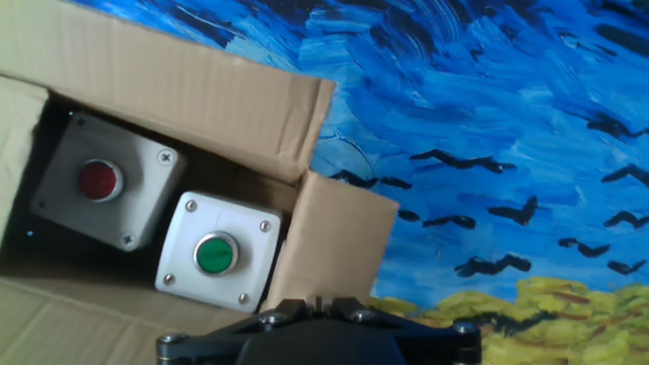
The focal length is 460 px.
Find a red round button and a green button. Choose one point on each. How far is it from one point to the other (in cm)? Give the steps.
Red round button: pixel (99, 175), depth ≈ 29.4 cm
Green button: pixel (215, 253), depth ≈ 30.4 cm
Offset in the image plane ≈ 8.8 cm
Depth offset = 30.4 - 29.4 = 1.0 cm
Total distance = sqrt(offset in the image plane^2 + depth offset^2) = sqrt(8.8^2 + 1.0^2) = 8.9 cm
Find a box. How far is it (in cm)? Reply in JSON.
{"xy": [84, 317], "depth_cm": 24.4}
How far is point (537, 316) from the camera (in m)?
0.41
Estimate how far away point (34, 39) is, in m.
0.24
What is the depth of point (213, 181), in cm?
38.2
